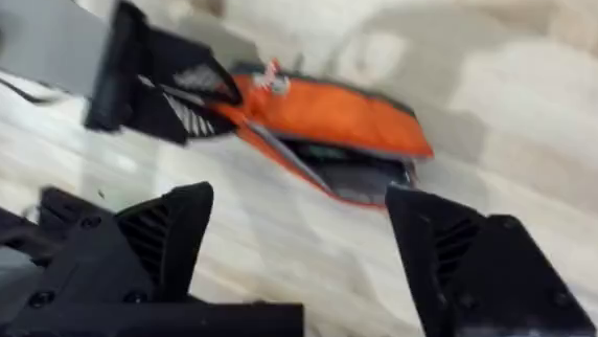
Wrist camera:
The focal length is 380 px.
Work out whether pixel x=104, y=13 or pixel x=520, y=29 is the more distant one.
pixel x=104, y=13
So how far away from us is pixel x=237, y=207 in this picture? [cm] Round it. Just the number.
48
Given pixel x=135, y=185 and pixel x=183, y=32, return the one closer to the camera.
pixel x=183, y=32
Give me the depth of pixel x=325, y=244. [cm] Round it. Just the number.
47
